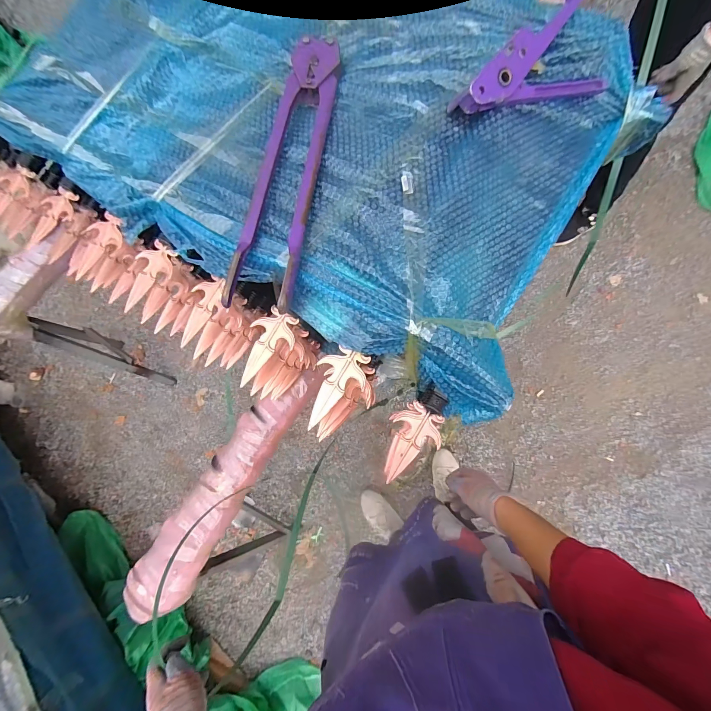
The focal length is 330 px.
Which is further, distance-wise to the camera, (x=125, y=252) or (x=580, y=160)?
(x=125, y=252)

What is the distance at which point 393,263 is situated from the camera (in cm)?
52.6

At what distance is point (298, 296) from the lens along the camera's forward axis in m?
0.534

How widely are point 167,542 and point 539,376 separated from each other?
125.7cm

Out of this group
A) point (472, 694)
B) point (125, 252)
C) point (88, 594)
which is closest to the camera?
point (472, 694)

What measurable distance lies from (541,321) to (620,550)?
84.4cm

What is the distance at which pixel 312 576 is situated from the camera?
1211 mm

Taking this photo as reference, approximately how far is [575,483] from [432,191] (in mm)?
1180

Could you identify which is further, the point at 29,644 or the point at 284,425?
the point at 29,644

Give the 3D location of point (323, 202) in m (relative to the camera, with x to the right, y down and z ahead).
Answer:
(-0.054, -0.258, 0.561)

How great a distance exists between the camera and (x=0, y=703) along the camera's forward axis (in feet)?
2.384

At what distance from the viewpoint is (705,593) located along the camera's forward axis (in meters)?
1.135

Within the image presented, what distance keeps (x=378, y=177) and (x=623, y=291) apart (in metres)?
1.195

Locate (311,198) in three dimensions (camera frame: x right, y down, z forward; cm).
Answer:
(-7.3, -26.1, 55.2)

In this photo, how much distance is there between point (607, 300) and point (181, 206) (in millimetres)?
1430

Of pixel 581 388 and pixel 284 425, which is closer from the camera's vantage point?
pixel 284 425

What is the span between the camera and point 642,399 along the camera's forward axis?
1206 millimetres

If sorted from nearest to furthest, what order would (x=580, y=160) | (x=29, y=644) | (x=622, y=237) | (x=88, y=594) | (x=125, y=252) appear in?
(x=580, y=160)
(x=125, y=252)
(x=29, y=644)
(x=88, y=594)
(x=622, y=237)

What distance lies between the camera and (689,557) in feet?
3.783

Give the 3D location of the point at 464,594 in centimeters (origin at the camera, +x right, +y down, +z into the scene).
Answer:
(12.4, 27.1, 37.7)

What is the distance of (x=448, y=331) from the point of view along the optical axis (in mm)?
487

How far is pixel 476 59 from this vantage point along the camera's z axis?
57.3cm

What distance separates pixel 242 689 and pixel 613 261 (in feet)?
6.606
